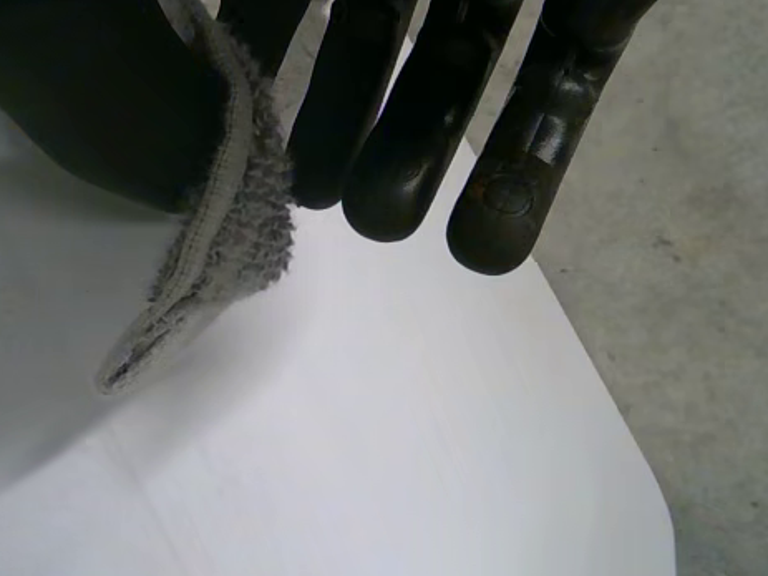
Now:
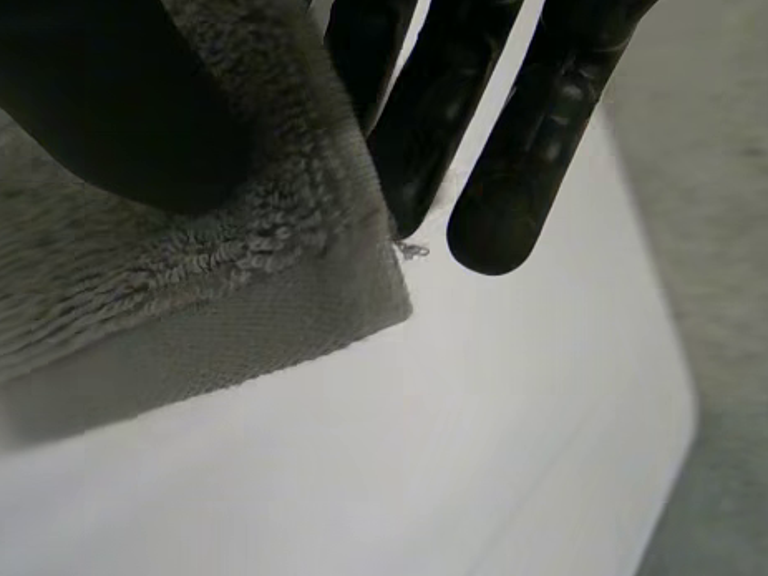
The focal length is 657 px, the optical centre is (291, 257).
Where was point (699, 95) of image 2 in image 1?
[602, 194]
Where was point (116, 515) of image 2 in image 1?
out of view
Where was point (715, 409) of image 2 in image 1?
[683, 499]
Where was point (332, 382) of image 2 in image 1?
out of view
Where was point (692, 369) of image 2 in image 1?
[652, 461]
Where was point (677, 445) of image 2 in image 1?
[666, 548]
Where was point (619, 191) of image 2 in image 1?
[549, 294]
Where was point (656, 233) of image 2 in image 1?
[589, 329]
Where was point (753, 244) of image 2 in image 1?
[682, 328]
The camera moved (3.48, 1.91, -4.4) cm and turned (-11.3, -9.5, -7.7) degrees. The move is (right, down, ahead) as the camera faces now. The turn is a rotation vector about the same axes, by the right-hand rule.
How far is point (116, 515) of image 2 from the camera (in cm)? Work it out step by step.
In image 1: out of view, so can't triangulate
Depth by eye ~ 20.7 cm
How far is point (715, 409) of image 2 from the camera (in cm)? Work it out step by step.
In image 1: (683, 499)
Lens distortion: small
Corrected for the turn = (683, 499) rotated by (11.3, 9.5, 7.7) degrees = (785, 438)
Parallax in x = 785 - 715 = 70 px
Pixels from centre = 785 - 291 = 494 px
Depth = (focal length * move right - pixels from centre * move ahead) / parallax = (657 * 3.48 - 494 * (-4.4)) / 70 = (2286.36 - (-2173.6)) / 70 = 4459.96 / 70 = 63.7 cm
